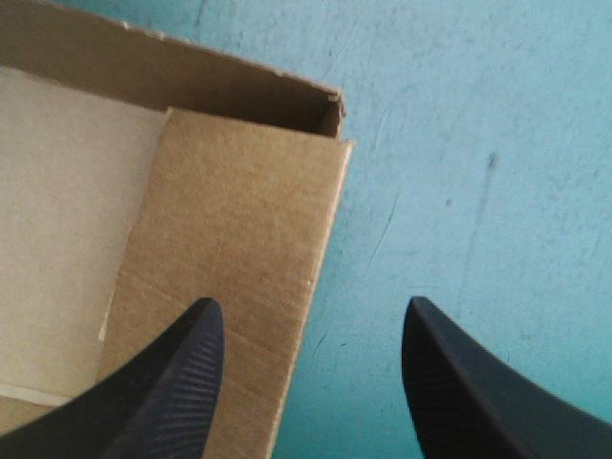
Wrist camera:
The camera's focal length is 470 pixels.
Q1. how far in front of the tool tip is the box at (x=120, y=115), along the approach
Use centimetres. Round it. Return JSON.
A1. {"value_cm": 17}

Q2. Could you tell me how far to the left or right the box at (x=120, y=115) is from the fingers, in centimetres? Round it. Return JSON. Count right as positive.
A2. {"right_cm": -11}

